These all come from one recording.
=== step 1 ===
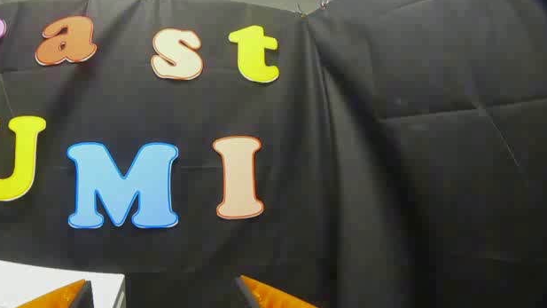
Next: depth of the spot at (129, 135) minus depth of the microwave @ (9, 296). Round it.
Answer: approx. 51 cm
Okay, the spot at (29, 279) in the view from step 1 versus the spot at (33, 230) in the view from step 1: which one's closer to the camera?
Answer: the spot at (29, 279) in the view from step 1
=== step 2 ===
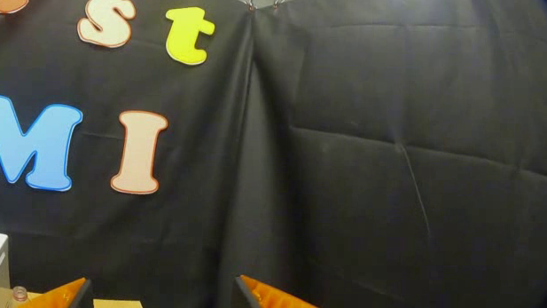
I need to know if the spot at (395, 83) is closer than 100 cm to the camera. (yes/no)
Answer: yes
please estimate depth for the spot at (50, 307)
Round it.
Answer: approx. 8 cm
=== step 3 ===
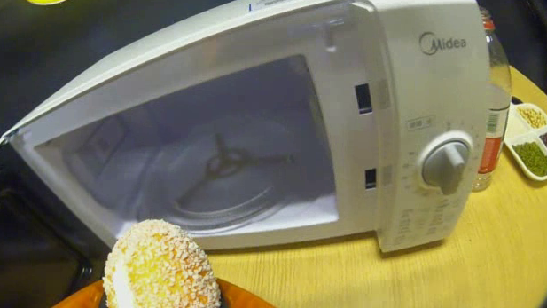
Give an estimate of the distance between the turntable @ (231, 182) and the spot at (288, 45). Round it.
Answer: approx. 22 cm
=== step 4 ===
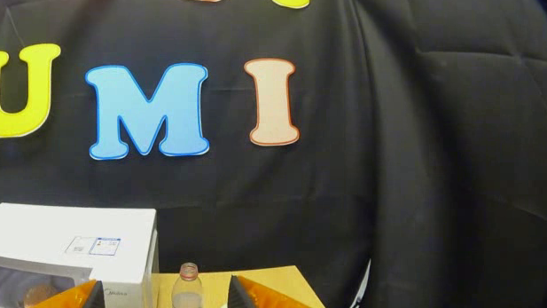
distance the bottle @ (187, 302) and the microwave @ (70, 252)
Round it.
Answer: approx. 24 cm
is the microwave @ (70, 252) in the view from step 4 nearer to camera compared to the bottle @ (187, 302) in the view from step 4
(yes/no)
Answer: yes
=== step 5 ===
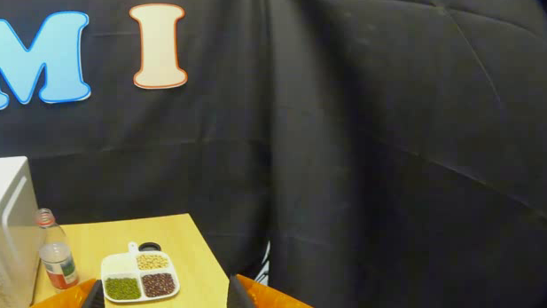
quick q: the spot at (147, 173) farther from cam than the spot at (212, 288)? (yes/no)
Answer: yes
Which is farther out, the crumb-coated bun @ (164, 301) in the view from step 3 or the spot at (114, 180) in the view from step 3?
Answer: the spot at (114, 180) in the view from step 3
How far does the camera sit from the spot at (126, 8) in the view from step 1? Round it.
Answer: approx. 86 cm
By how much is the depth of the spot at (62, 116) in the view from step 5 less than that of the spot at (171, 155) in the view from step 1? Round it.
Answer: 25 cm
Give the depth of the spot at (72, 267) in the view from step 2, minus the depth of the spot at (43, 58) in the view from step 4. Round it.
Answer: 11 cm
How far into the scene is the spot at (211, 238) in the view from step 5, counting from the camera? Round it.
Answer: approx. 103 cm
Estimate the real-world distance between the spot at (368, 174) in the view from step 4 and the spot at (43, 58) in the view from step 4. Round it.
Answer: approx. 115 cm
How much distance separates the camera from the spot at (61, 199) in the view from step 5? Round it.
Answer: approx. 67 cm
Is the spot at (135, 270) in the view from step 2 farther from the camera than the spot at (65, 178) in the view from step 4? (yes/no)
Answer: yes
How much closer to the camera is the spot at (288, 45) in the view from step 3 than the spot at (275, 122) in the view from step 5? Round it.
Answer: 70 cm
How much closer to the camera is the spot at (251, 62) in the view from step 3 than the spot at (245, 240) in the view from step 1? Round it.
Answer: 76 cm
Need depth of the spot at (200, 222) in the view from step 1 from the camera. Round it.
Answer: approx. 88 cm
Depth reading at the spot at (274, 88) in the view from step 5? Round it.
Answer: approx. 85 cm
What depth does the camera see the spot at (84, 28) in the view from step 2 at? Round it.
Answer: approx. 70 cm
